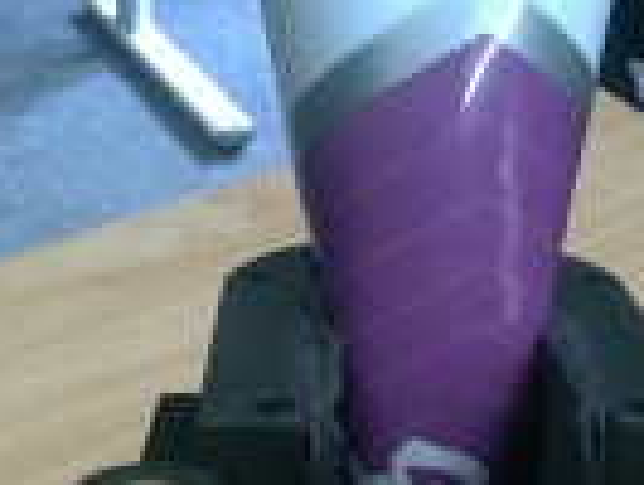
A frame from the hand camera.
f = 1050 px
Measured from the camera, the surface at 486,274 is 8 centimeters away.
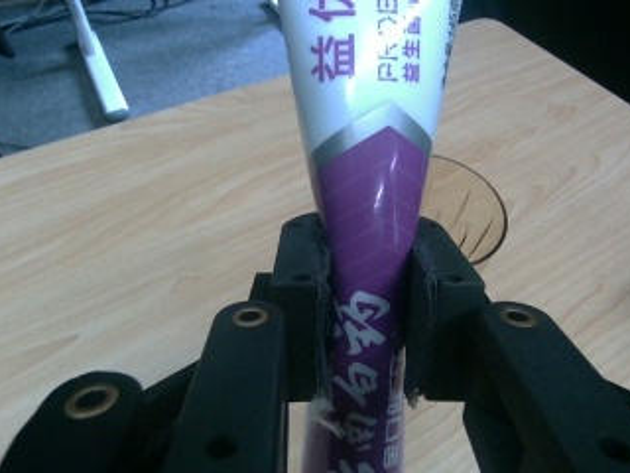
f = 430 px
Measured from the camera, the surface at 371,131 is 8 centimeters away.
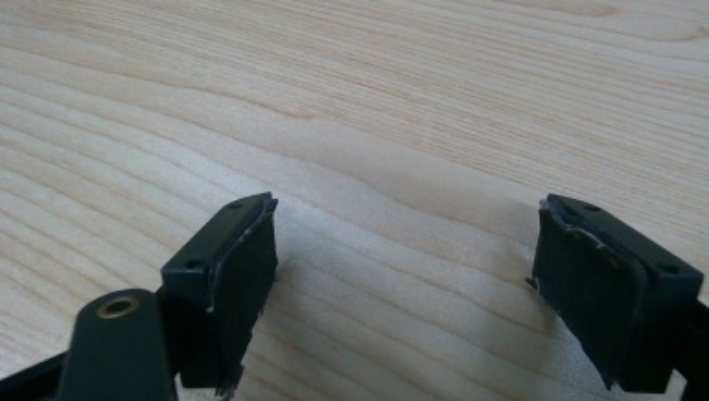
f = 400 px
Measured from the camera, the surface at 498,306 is 10 centimeters away.
